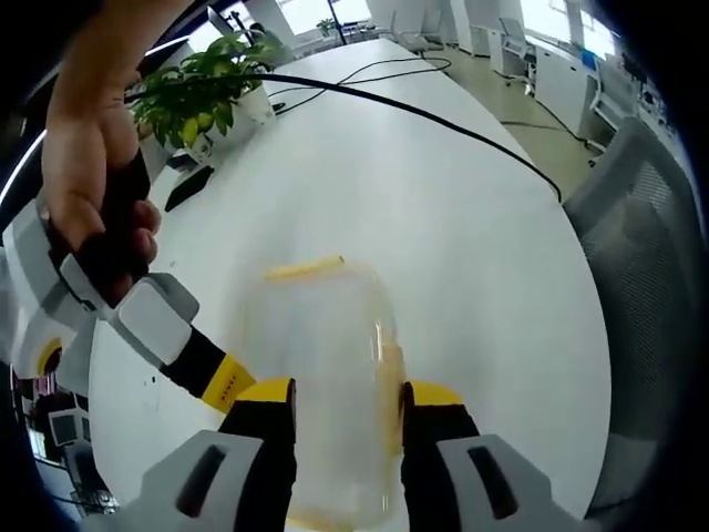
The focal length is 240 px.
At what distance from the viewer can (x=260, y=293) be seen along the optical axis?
25.0cm

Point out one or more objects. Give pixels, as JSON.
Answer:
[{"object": "clear rectangular plastic food container", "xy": [327, 366]}]

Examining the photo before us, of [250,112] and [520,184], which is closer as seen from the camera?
[520,184]

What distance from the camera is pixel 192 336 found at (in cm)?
8.7

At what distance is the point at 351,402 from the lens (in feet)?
0.574

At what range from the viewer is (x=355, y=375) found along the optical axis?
185mm

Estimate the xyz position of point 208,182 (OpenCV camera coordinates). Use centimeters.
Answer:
(-32.7, -21.3, 43.8)

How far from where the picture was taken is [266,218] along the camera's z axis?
30.3cm

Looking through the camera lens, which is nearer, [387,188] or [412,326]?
[412,326]

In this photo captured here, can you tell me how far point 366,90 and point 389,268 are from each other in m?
0.489

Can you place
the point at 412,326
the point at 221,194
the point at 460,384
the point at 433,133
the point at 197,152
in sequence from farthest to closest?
the point at 197,152 → the point at 221,194 → the point at 433,133 → the point at 412,326 → the point at 460,384

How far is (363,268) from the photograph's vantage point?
22.7 cm

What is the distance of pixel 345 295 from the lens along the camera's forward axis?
22.0 cm

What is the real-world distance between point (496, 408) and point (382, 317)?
0.425ft

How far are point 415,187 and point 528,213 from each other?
0.453 ft

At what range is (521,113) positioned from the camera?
133.2cm

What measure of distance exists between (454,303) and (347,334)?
0.322 ft

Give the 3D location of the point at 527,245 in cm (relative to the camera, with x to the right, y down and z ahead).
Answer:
(17.8, -3.0, 18.5)
